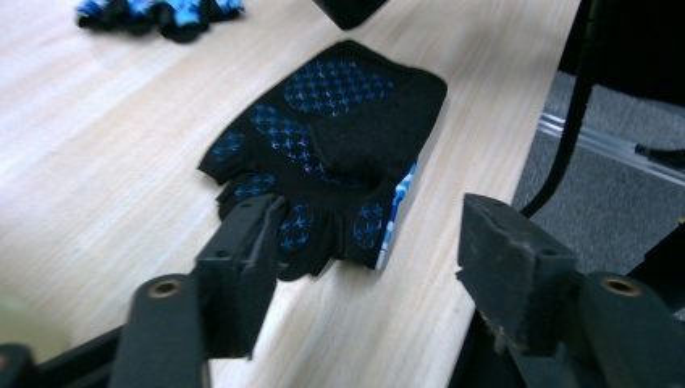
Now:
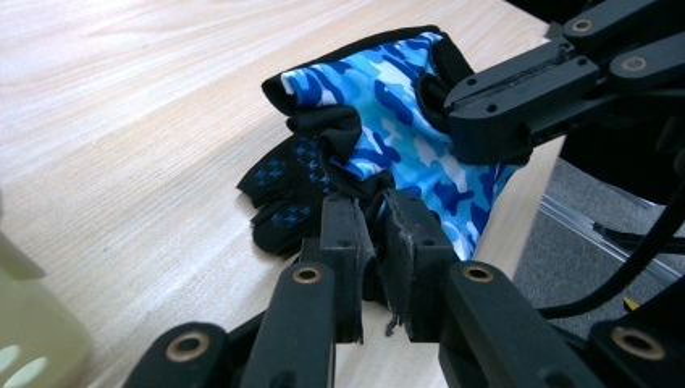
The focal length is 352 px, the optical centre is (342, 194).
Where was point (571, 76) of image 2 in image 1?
moved
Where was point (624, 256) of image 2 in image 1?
[676, 175]
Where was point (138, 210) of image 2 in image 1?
[104, 208]
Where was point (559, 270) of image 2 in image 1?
[602, 202]
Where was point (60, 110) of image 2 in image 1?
[20, 124]
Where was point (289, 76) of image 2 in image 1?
moved
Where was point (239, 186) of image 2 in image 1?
[201, 167]
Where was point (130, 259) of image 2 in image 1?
[100, 256]
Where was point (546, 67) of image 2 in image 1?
moved
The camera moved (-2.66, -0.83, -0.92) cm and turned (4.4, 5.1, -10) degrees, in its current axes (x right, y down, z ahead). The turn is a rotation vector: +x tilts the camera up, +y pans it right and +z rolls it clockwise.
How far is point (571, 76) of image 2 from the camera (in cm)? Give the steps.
In image 1: it moved, so can't triangulate
Depth: about 9.4 cm
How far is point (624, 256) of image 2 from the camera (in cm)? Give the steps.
In image 1: (676, 175)
Lens distortion: small
With the camera's turn undone = (676, 175) rotated by (-4.4, -5.1, 10) degrees = (619, 254)
Shift in x = 619 - 624 = -5 px, too small to triangulate
Depth: about 110.7 cm
